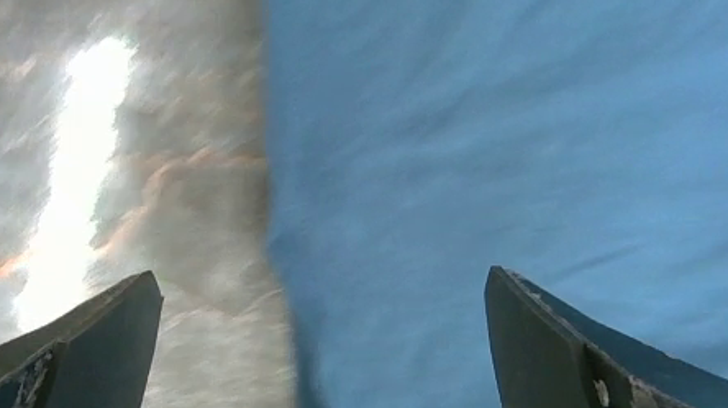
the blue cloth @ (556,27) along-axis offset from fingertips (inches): 5
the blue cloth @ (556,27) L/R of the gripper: right
